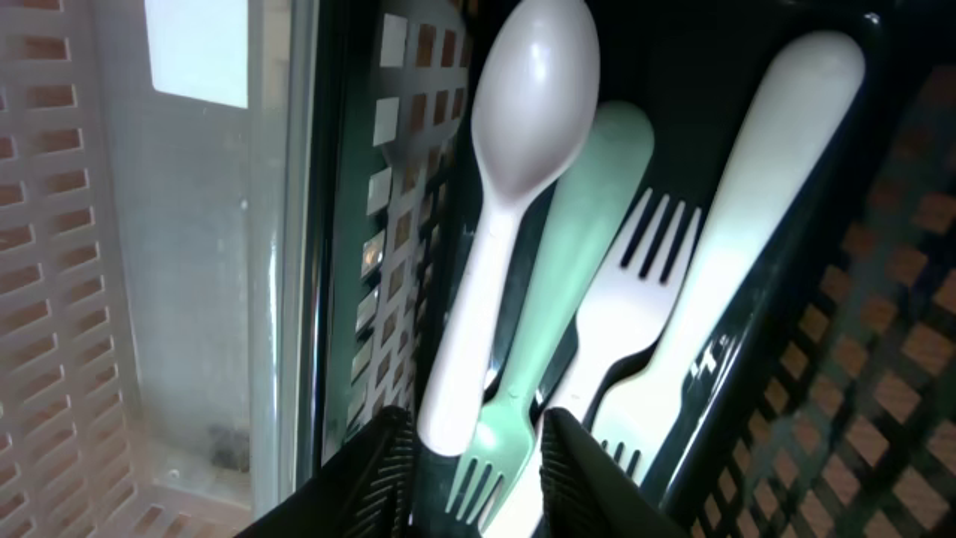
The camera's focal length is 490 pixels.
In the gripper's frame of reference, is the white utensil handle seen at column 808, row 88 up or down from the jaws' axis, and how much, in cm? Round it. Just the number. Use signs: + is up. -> 6
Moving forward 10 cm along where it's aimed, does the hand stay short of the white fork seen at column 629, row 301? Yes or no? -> No
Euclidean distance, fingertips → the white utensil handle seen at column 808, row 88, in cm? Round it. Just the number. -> 12
